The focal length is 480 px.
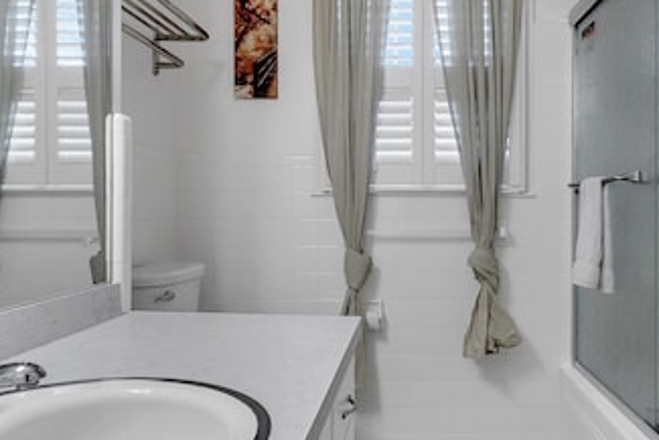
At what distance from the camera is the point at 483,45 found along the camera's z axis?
1871 millimetres

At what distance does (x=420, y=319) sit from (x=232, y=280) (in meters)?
0.83

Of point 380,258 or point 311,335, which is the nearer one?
point 311,335

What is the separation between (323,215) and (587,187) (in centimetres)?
108

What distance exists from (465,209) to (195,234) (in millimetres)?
1161

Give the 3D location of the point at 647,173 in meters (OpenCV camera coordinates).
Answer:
(1.02, -0.15, 1.36)

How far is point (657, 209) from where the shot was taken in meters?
1.33

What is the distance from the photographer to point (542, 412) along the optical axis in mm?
1953

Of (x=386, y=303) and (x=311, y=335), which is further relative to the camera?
(x=386, y=303)

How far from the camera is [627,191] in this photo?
4.86ft

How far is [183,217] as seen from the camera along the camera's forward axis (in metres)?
2.20

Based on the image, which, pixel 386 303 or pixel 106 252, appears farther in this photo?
pixel 386 303

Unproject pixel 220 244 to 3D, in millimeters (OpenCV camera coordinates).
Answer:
(-437, 98, 2177)

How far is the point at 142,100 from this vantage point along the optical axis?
1881 millimetres

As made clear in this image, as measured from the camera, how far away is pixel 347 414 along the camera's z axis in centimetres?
106

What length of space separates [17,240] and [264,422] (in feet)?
2.27

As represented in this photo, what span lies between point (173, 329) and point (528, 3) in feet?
6.03

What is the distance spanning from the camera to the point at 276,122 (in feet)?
6.93

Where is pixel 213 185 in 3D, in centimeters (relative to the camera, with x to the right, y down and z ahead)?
(-46, -15, 217)

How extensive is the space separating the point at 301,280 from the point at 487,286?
79cm

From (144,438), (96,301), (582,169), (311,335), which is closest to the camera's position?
(144,438)

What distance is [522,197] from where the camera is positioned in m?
1.95

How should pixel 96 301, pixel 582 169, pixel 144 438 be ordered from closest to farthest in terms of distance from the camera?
pixel 144 438
pixel 96 301
pixel 582 169
